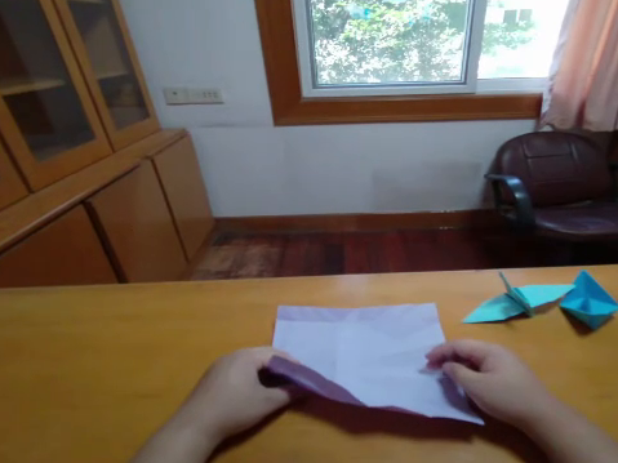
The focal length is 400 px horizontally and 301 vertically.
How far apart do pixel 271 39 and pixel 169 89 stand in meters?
0.512

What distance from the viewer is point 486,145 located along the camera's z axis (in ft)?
5.843

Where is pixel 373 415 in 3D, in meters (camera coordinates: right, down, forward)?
(0.067, 0.239, 0.437)

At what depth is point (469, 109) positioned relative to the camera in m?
1.575

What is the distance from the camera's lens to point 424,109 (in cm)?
160.4

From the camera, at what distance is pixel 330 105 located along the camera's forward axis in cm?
162.0

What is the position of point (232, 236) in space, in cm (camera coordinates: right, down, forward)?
(-36.4, 2.1, 204.6)

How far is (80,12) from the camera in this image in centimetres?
138.0

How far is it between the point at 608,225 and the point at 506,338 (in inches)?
42.92

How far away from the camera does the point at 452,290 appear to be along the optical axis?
0.577 m

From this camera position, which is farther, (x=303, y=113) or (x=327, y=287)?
(x=303, y=113)

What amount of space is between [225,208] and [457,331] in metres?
1.660

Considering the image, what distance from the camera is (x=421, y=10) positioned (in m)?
5.107

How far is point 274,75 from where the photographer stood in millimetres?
1553

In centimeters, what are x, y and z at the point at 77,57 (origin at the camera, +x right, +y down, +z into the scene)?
(-70.4, -70.4, 121.6)

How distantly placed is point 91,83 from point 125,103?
335mm

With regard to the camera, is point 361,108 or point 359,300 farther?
point 361,108

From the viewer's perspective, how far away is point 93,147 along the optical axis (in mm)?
1287

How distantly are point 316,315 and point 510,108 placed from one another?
5.043 feet

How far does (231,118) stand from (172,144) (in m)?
0.308
